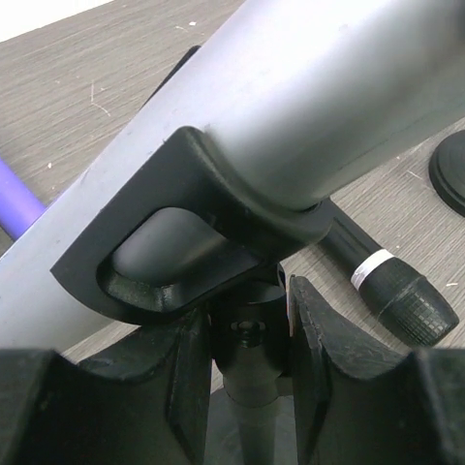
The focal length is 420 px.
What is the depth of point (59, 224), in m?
0.083
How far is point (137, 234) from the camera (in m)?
0.072
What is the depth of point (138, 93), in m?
0.438
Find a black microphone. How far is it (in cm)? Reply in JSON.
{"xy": [405, 302], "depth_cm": 27.9}
